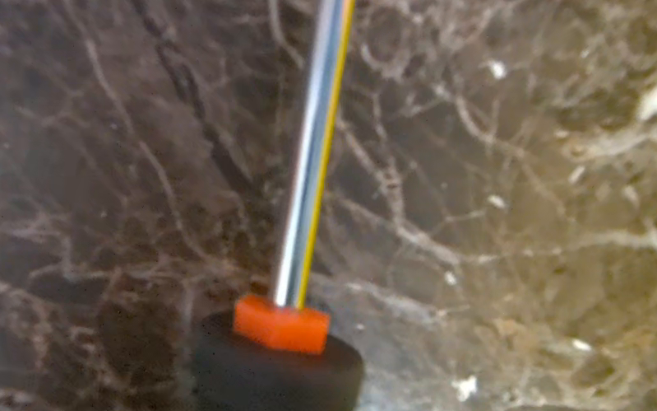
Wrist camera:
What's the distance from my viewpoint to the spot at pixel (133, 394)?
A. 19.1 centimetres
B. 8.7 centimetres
B.
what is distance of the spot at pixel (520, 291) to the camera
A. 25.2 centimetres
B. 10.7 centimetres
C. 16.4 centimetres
B.
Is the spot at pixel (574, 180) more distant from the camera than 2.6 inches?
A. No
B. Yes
B.
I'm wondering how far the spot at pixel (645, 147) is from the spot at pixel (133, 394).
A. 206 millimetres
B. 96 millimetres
B.
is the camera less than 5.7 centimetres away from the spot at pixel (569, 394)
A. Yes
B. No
B.
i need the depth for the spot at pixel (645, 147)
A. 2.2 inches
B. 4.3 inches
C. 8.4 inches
B.
